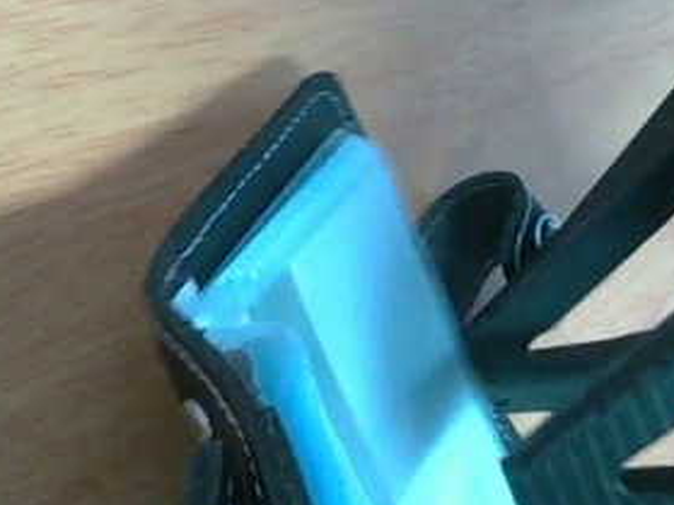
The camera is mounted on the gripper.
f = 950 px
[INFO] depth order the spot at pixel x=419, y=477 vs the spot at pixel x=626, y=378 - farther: The spot at pixel x=419, y=477
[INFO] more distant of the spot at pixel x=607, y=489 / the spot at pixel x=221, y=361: The spot at pixel x=607, y=489
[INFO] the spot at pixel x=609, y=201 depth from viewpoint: 17.7 cm
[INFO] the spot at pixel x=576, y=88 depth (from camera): 24.9 cm
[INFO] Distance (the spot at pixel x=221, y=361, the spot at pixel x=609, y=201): 9.5 cm
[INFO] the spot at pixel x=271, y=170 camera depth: 15.0 cm
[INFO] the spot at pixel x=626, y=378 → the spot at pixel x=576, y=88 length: 13.1 cm
